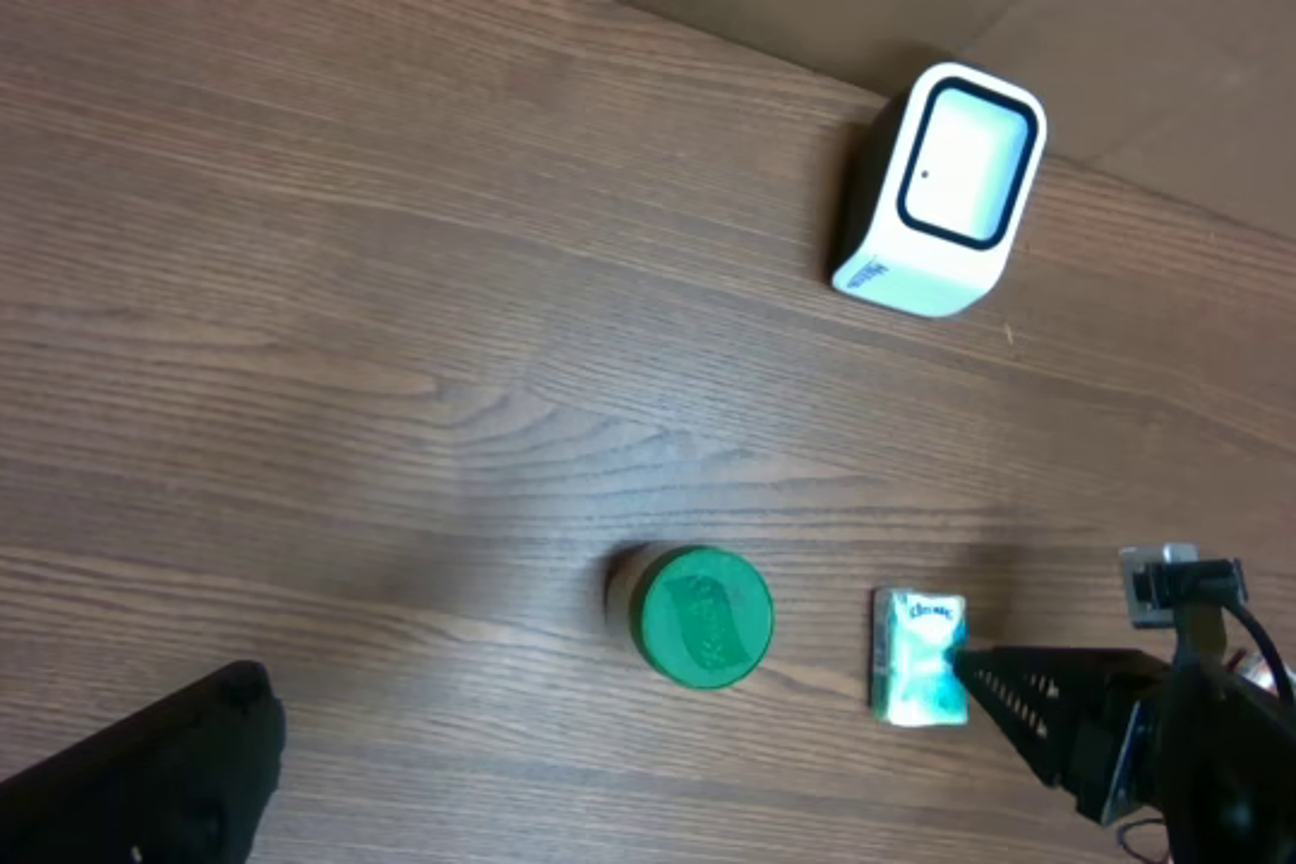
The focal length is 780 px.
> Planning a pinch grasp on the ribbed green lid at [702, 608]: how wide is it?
68 mm
